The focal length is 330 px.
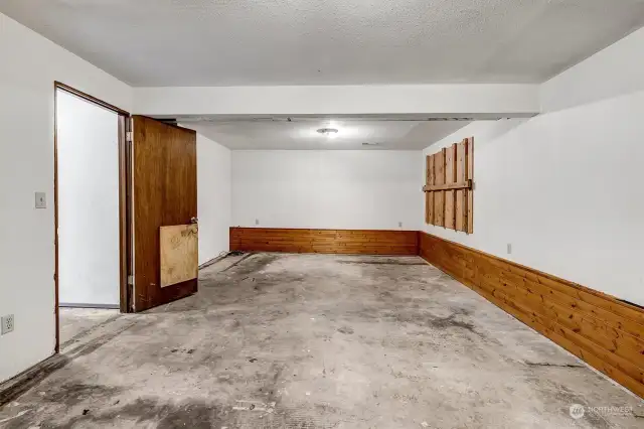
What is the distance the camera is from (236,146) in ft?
24.7

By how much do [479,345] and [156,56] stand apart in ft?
12.3

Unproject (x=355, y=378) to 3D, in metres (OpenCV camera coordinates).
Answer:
(0.24, 1.17, 2.37)

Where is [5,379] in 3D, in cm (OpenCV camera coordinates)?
(-216, 112, 227)

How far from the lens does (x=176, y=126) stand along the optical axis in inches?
167

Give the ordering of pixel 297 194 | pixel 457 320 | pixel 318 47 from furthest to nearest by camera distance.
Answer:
pixel 297 194 → pixel 457 320 → pixel 318 47

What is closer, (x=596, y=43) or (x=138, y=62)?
(x=596, y=43)

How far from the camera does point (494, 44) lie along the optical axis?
2.57 meters

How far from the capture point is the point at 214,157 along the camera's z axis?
6977 millimetres

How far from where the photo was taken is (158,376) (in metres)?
2.39

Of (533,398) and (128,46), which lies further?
(128,46)

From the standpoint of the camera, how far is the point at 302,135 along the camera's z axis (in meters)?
6.08

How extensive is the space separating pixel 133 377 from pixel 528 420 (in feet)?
8.48

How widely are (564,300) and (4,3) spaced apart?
4.69m

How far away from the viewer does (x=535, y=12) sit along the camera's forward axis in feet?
6.94

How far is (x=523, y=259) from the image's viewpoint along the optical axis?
3.60m

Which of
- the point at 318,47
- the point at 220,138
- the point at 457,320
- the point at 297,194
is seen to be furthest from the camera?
the point at 297,194

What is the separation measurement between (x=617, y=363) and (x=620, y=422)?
594mm

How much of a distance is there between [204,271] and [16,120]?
12.9 ft

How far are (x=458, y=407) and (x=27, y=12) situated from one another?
12.3 ft

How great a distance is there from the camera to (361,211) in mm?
7945

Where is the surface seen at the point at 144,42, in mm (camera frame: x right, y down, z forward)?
(-1381, -1334, 2584)

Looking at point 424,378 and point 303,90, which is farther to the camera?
point 303,90
